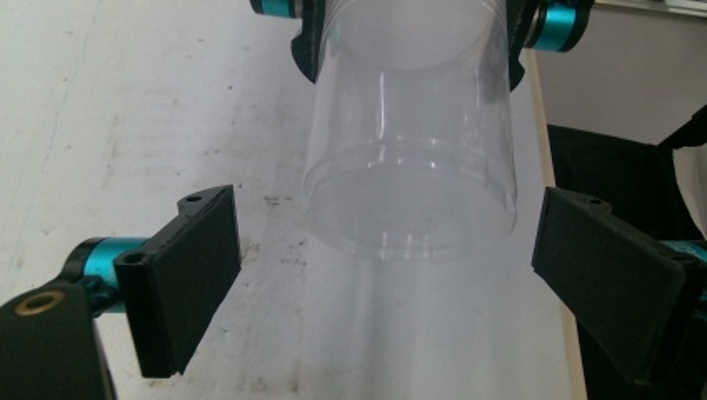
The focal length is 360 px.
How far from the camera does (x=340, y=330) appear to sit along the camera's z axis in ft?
0.622

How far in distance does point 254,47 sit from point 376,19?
0.541 ft

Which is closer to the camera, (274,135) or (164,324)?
(164,324)

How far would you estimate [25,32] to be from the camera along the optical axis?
0.795 ft

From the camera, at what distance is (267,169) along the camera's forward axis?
0.217 meters

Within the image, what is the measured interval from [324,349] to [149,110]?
0.589 feet

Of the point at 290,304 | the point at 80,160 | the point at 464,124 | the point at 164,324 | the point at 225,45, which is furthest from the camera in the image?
the point at 225,45

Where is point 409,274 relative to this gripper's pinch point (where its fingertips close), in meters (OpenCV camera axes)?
(0.021, 0.034, 0.087)

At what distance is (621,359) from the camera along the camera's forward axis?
0.078 m

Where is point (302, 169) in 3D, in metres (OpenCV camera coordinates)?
(-0.031, -0.019, 0.217)

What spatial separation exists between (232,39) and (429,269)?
0.199 m

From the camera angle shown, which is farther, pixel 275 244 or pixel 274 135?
pixel 274 135

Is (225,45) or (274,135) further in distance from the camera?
(225,45)

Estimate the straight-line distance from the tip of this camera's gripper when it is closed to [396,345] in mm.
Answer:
102

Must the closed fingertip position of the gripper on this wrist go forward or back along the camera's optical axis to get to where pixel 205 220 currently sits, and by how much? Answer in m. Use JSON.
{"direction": "back", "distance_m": 0.027}

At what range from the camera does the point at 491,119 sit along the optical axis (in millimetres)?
101

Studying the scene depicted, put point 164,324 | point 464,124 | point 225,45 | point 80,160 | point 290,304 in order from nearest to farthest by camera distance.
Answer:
point 164,324 → point 464,124 → point 290,304 → point 80,160 → point 225,45

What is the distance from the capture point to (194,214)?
0.278 ft

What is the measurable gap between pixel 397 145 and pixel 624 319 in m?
0.064

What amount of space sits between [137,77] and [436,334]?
0.242m

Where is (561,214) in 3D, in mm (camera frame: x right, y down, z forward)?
(55, 4, 96)

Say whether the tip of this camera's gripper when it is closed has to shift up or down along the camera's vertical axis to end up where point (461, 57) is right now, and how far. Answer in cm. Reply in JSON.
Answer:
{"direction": "up", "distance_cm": 4.8}

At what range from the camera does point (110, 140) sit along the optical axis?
0.720ft

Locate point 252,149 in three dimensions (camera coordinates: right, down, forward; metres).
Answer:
(-0.062, -0.031, 0.221)

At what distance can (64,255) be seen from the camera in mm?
197

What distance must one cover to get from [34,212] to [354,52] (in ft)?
0.698

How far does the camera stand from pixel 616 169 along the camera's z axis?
38.3 cm
